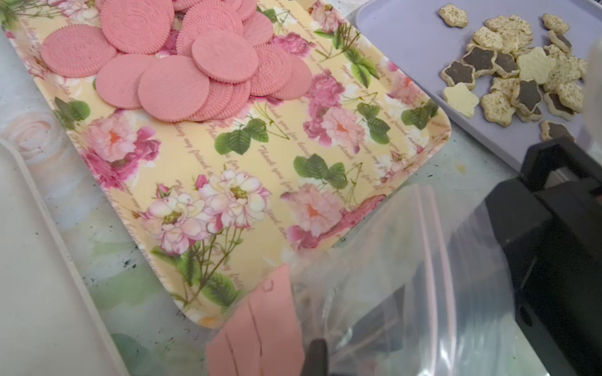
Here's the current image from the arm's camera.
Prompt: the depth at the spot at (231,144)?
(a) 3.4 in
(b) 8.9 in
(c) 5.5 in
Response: (b)

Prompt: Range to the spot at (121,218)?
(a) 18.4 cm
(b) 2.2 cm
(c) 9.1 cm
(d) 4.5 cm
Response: (a)

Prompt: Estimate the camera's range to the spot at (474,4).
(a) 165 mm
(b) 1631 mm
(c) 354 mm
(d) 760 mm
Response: (c)

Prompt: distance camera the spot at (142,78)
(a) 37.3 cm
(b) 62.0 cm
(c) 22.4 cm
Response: (c)

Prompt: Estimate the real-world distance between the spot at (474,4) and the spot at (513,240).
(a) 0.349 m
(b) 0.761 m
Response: (a)

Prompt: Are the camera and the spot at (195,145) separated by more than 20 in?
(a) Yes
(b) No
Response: (b)

